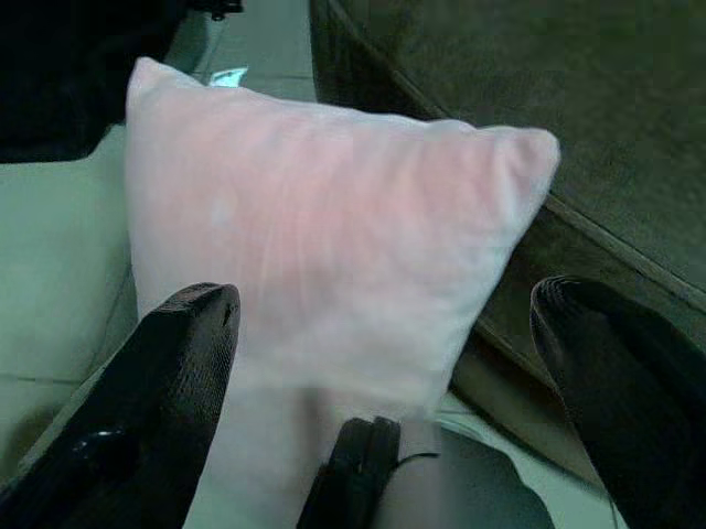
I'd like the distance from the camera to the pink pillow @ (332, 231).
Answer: 0.196 m
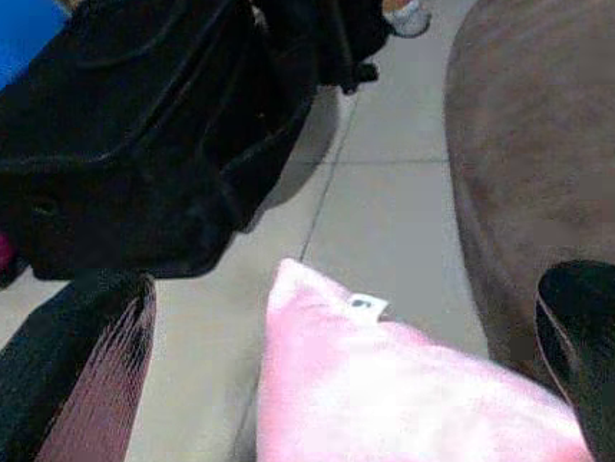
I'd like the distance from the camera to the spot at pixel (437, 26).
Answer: 1.061 m
